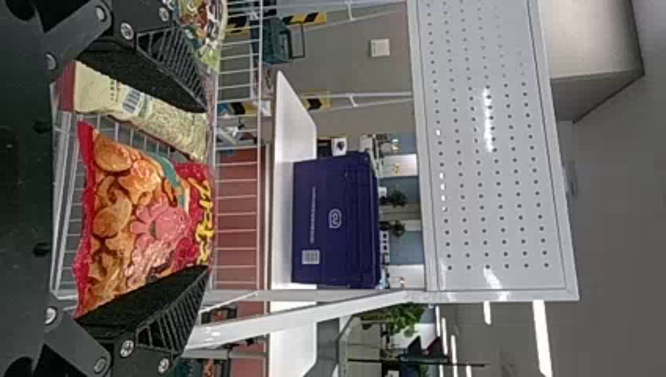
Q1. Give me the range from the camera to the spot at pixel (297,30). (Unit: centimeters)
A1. Its depth is about 246.4 centimeters.

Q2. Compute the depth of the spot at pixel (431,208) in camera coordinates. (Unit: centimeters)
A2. The spot at pixel (431,208) sits about 47.3 centimeters away.

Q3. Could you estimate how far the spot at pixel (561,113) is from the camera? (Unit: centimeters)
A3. It's roughly 262.6 centimeters from the lens.

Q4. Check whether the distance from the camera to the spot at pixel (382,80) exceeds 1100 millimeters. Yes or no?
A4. yes

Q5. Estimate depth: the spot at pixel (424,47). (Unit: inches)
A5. Depth: 20.4 inches.

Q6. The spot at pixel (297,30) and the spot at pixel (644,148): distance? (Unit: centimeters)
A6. Estimated: 235.2 centimeters.

